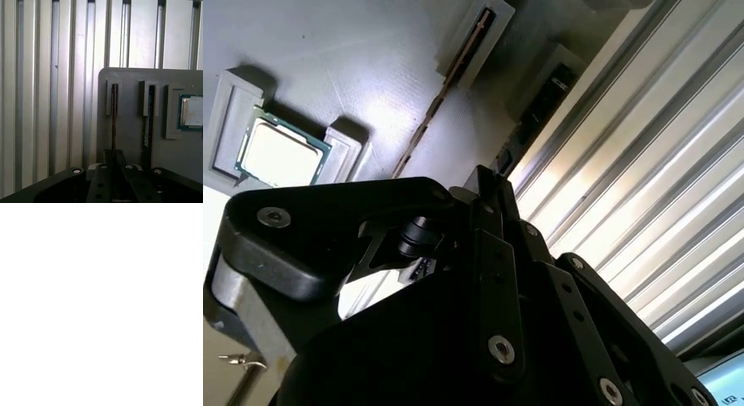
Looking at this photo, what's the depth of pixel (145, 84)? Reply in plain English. From the lens, pixel (145, 84) is about 16.3 cm away.
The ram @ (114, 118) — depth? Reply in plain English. The ram @ (114, 118) has a depth from the camera of 17.5 cm.
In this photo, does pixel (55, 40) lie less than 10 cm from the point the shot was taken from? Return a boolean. False
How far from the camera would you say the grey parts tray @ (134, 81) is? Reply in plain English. The grey parts tray @ (134, 81) has a depth from the camera of 18.2 cm.
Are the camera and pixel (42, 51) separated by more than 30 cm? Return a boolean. False
